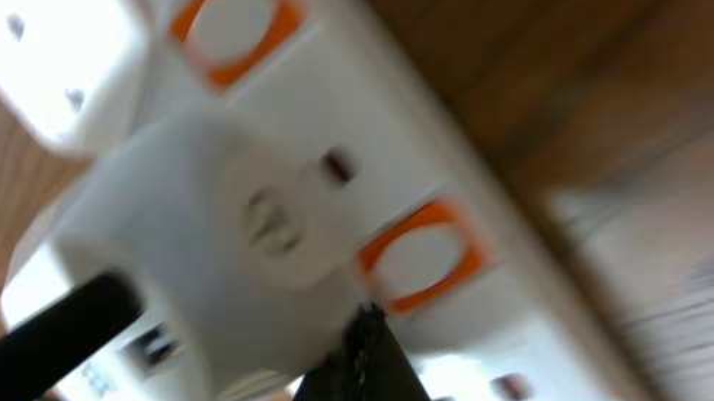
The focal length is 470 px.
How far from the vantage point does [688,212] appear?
0.295ft

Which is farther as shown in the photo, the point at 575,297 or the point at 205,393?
the point at 575,297

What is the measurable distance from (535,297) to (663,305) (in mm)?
30

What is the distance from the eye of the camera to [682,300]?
0.098 meters

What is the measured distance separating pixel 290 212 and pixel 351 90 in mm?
26

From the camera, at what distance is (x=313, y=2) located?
0.080m

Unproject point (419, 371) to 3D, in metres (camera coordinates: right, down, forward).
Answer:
(0.013, 0.035, 0.100)

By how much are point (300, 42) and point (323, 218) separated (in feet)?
0.102

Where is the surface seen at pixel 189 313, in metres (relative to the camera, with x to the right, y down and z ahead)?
(-0.023, 0.015, 0.064)

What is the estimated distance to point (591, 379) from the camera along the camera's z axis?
0.310ft

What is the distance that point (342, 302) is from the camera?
0.245ft

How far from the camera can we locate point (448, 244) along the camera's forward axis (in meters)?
0.089

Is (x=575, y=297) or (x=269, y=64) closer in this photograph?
(x=269, y=64)

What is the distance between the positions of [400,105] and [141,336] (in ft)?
0.188

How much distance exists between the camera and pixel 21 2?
0.090 meters

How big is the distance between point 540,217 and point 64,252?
0.088 m

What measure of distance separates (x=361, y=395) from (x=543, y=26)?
2.73 inches

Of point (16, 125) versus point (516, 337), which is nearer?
point (516, 337)

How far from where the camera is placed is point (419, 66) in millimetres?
96

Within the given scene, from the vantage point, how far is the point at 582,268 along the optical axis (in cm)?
10.3

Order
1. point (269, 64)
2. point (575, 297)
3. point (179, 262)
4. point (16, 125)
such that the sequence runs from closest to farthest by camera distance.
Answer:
1. point (179, 262)
2. point (269, 64)
3. point (575, 297)
4. point (16, 125)

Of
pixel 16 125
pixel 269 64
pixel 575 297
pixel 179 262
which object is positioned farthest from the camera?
pixel 16 125

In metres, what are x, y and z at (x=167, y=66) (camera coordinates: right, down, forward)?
(-0.036, -0.025, 0.086)
